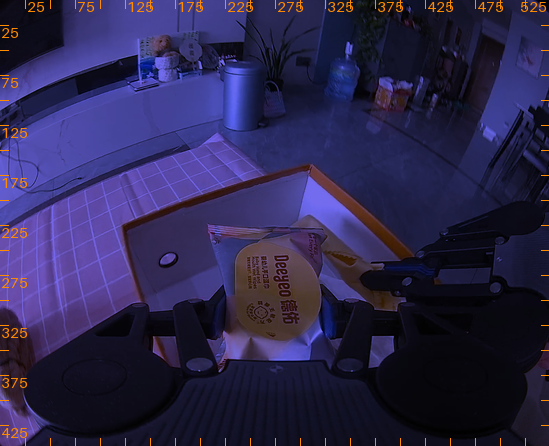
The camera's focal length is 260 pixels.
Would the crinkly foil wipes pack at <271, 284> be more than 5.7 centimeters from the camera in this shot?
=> yes
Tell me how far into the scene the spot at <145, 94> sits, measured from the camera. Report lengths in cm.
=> 109 centimeters
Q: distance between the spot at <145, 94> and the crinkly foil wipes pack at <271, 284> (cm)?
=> 141 centimeters
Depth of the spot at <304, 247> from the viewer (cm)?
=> 14 centimeters
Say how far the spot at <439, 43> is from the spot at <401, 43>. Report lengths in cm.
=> 188 centimeters
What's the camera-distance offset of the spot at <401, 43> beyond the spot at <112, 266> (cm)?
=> 163 centimeters
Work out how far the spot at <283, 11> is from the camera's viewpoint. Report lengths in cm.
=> 139 centimeters
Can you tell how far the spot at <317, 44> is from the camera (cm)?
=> 179 centimeters
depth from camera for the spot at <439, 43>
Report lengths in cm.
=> 268 centimeters
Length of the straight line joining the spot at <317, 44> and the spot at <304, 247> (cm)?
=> 233 centimeters
